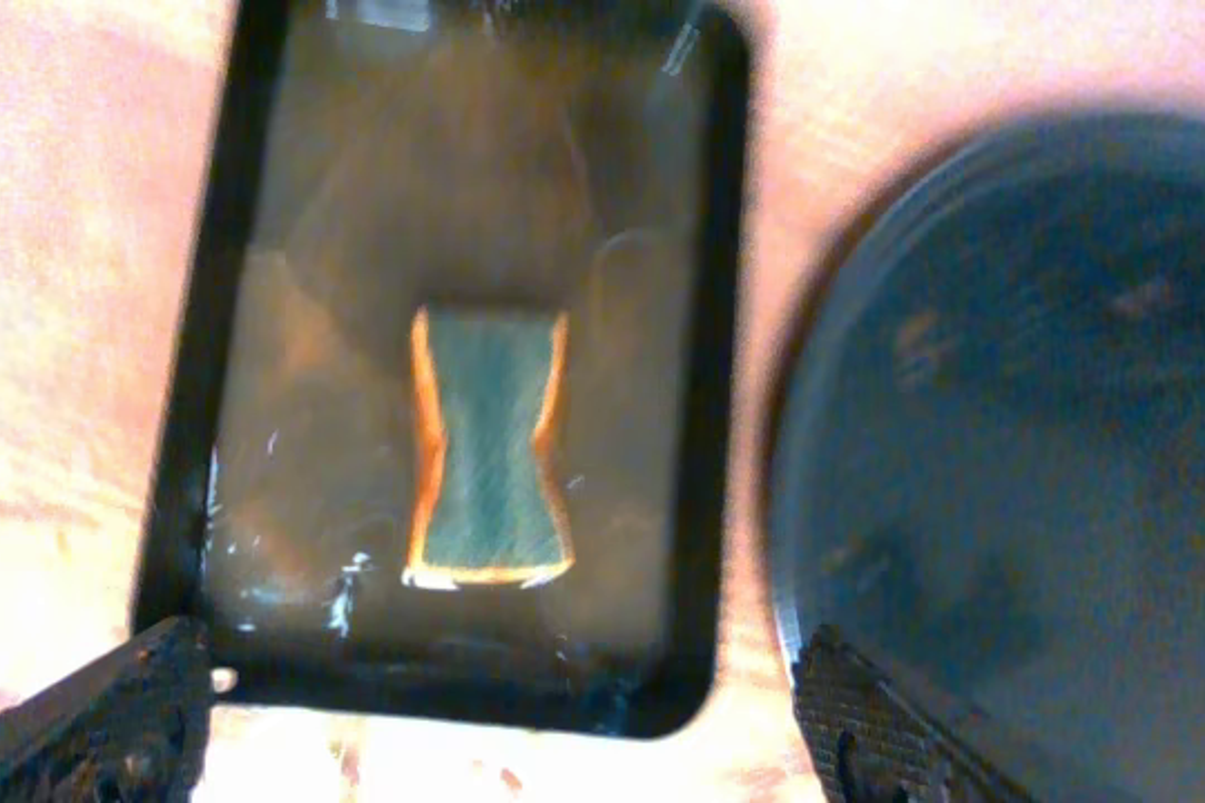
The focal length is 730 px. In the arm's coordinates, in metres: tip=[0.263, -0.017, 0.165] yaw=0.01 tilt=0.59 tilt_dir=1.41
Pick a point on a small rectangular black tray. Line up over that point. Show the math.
Small rectangular black tray: at (701, 360)
Where the gripper would land: (449, 558)
Offset right in the picture ≈ 0.095 m
Offset up in the picture ≈ 0.073 m
Picture right, in the arm's axes = (cos(yaw), sin(yaw)) = (cos(0.01), sin(0.01)) = (1.000, 0.010)
Picture up, in the arm's axes = (-sin(yaw), cos(yaw)) = (-0.010, 1.000)
Move = offset right × picture right + offset up × picture up = 0.095 × (1.000, 0.010) + 0.073 × (-0.010, 1.000) = (0.094, 0.074) m
New position = tip + move = (0.263, -0.017) + (0.094, 0.074) = (0.357, 0.057) m
Distance to move = √(0.094² + 0.074²) = 0.120 m
Lined up before moving (within 0.02 m)? 0.120 ≥ 0.02, so no
